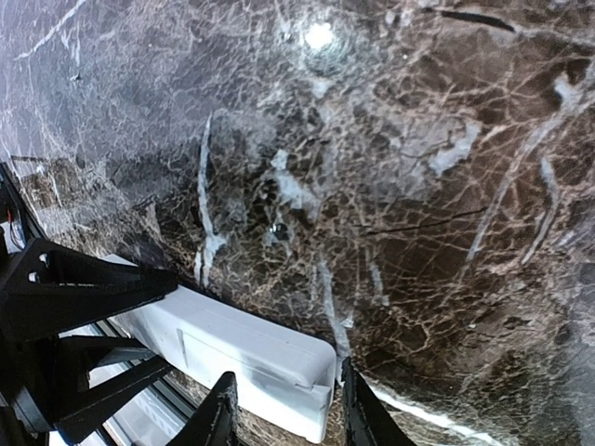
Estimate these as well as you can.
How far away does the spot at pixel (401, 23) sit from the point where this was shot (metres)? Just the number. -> 0.062
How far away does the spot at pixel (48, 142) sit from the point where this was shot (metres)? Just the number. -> 0.202
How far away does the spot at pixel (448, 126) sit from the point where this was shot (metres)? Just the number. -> 0.065
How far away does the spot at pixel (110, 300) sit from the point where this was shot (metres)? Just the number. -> 0.109
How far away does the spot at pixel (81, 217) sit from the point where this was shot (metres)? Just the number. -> 0.195
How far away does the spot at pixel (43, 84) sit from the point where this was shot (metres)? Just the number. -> 0.186
